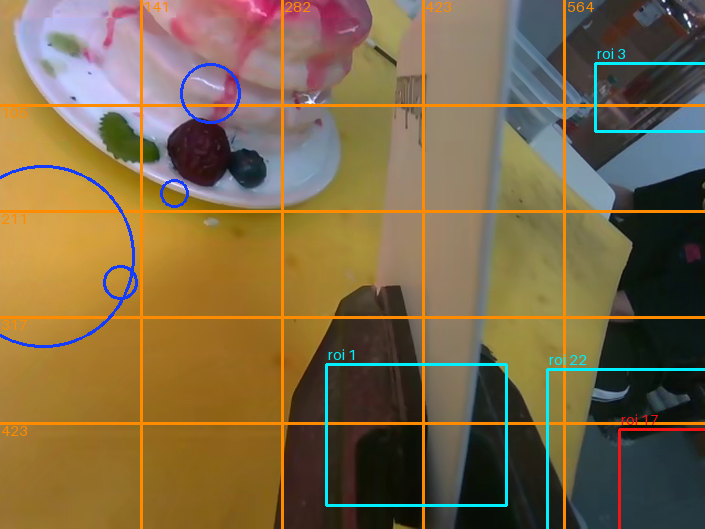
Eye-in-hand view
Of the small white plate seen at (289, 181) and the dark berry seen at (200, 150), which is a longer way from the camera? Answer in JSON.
{"result": "small white plate"}
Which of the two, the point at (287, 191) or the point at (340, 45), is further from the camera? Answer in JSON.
{"result": "point at (287, 191)"}
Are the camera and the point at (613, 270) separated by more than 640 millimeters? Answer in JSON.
{"result": false}
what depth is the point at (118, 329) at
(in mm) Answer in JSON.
{"result_mm": 110}
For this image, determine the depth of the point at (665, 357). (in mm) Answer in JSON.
{"result_mm": 858}
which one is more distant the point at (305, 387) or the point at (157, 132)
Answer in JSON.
{"result": "point at (157, 132)"}
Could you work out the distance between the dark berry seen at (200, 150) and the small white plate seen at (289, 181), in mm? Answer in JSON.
{"result_mm": 39}
